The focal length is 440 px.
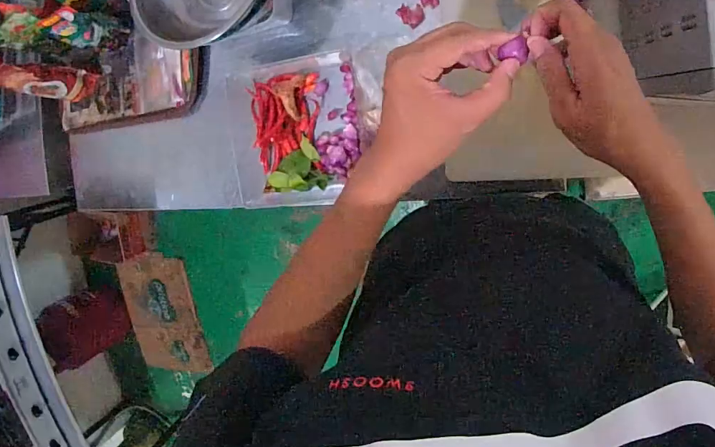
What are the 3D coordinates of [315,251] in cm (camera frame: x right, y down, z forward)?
(-3.7, 2.5, 38.6)

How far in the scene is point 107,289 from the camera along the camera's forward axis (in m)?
1.762

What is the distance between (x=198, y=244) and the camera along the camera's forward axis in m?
1.667

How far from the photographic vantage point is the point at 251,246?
1.637 m

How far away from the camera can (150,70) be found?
2.346ft

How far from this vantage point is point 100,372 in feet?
6.022

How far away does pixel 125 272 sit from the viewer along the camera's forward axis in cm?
172.6

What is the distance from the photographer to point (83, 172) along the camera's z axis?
2.673 feet

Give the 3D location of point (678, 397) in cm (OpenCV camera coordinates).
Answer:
(16.7, 10.4, 18.2)

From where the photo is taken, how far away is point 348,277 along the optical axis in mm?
394

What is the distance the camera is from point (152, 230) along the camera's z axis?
1673 mm

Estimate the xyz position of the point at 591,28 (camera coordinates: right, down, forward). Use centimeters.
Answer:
(15.5, -13.2, 24.7)
